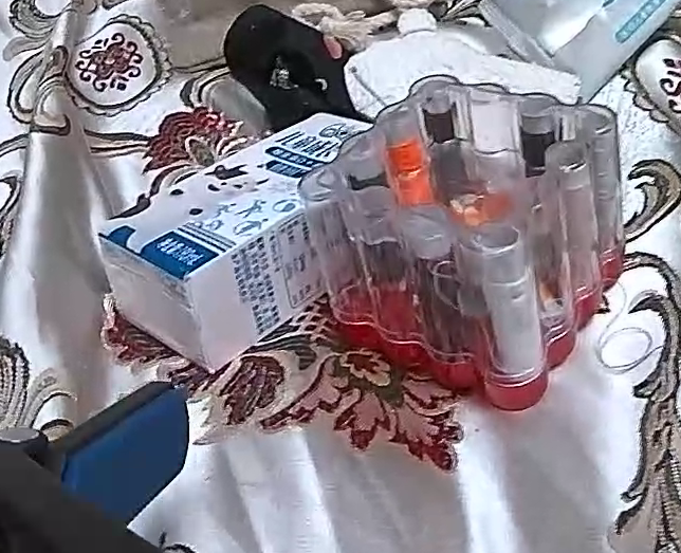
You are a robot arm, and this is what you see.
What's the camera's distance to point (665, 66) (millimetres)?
327
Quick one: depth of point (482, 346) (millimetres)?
224
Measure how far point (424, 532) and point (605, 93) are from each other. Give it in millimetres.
219
